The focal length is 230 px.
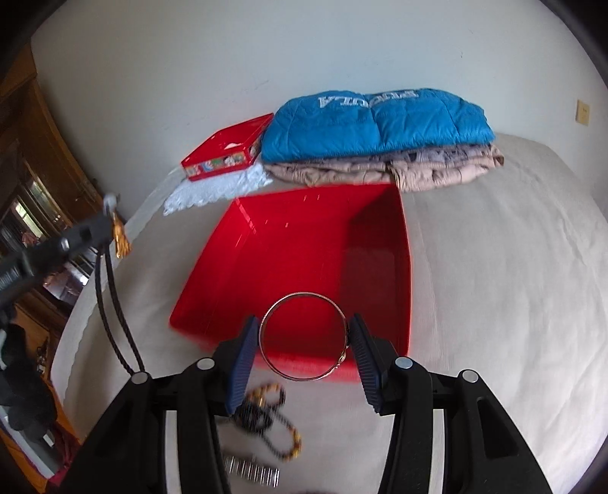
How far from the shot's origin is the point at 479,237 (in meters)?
0.262

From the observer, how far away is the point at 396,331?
8.80 inches

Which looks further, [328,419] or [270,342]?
[270,342]

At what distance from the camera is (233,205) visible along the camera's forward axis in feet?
1.136

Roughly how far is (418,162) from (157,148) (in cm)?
100.4

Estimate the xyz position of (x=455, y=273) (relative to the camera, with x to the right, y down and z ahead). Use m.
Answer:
(0.186, 0.018, 0.244)

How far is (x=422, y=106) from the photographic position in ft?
1.045

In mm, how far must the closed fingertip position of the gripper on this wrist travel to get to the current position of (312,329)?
134

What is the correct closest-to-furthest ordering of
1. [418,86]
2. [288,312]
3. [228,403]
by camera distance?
[228,403] → [288,312] → [418,86]

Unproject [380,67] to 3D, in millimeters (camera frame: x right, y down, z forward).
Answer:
(203, -507, 437)

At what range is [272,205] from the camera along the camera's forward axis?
1.159 ft

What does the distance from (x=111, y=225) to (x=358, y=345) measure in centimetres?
16.4

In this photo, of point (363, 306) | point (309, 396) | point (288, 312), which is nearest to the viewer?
point (309, 396)

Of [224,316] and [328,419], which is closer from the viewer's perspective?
[328,419]

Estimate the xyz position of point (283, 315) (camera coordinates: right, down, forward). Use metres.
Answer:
(-0.025, 0.069, 0.278)

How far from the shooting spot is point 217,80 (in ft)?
1.792

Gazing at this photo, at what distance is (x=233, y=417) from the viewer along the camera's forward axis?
206mm

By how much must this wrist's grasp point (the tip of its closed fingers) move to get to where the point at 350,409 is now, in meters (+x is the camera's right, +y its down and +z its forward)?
(0.044, 0.108, 0.059)

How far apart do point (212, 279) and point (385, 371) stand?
11.20 inches

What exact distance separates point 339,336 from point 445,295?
132 millimetres

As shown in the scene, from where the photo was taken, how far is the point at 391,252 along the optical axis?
0.289m

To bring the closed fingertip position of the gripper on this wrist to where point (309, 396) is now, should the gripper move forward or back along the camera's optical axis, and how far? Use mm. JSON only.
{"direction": "forward", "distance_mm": 79}

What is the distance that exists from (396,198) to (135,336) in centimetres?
46.6

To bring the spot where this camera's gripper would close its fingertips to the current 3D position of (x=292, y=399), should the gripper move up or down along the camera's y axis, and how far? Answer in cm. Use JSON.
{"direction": "down", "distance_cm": 10.8}

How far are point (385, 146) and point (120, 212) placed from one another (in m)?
1.684

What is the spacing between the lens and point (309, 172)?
438 millimetres

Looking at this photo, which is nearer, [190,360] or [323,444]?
[323,444]
